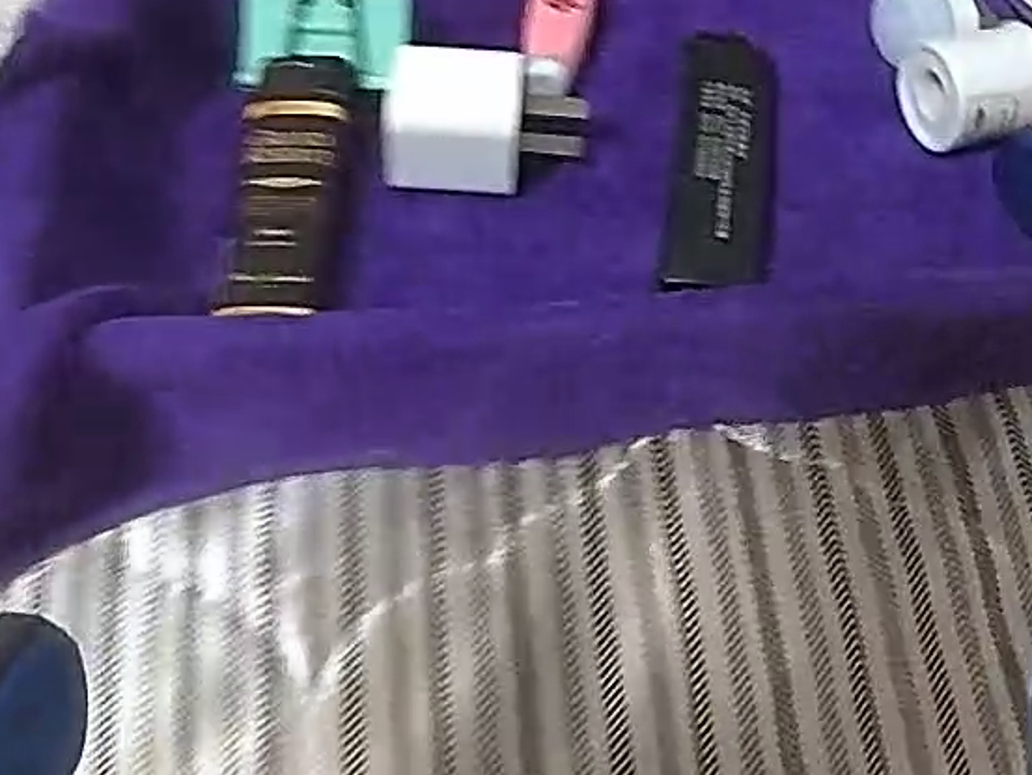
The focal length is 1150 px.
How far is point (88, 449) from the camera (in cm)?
20.0
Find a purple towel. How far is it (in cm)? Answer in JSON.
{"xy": [394, 385], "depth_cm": 20.8}
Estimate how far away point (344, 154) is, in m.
0.26
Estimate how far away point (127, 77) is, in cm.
25.1
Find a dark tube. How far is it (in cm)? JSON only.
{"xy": [286, 198], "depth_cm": 24.4}
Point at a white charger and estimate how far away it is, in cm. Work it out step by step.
Location: (460, 114)
Edges: (383, 115), (585, 128)
Size in the image = sqrt((585 - 383)^2 + (128 - 115)^2) = 202 px
Physical size: about 4.6 cm
Depth = focal length * physical size / size in the image = 1150 * 4.6 / 202 = 26.2 cm
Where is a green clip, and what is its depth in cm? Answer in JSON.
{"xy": [329, 21], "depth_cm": 27.3}
